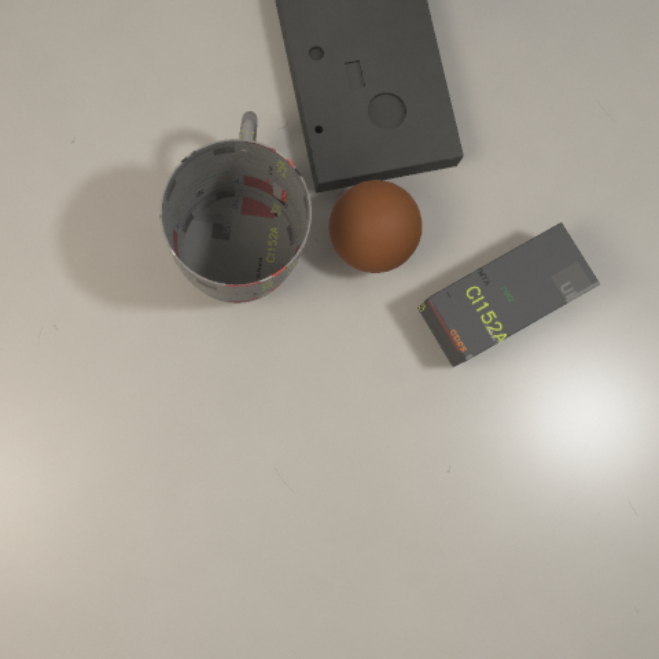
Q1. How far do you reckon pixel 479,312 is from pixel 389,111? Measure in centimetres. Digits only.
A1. 16.8

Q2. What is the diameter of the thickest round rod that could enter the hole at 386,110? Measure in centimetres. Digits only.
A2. 2.9

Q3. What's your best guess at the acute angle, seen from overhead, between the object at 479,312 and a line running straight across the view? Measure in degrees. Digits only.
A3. 30

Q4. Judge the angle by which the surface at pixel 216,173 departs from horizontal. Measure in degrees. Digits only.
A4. 86

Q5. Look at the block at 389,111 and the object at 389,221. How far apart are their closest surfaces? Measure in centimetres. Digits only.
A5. 0.9

